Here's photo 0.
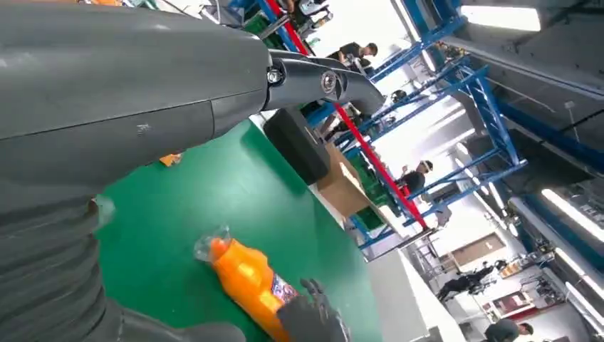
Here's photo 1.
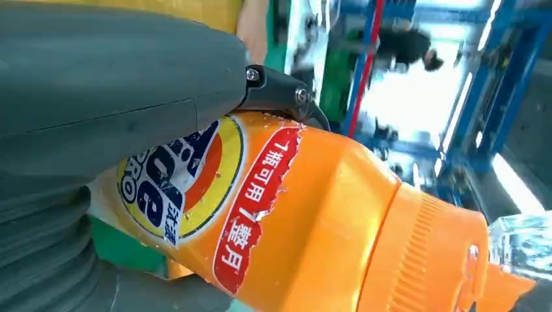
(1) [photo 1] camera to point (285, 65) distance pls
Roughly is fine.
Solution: Point (285, 65) has a depth from the camera of 33 inches.
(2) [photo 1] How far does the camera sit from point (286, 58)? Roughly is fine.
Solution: Seen from the camera, point (286, 58) lies at a depth of 33 inches.
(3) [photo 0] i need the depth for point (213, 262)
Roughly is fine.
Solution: Relative to the camera, point (213, 262) sits at a depth of 16 inches.
